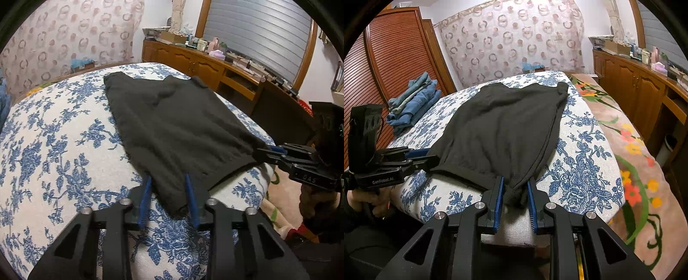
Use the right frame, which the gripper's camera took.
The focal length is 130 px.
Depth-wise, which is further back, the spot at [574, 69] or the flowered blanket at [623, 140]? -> the spot at [574, 69]
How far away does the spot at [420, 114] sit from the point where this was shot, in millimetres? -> 395 millimetres
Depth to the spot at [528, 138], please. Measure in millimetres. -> 160 millimetres
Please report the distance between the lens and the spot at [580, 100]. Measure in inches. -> 8.5 inches
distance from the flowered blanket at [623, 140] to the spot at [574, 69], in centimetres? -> 171.7 centimetres
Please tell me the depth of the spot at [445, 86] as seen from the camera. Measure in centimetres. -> 126.3 centimetres
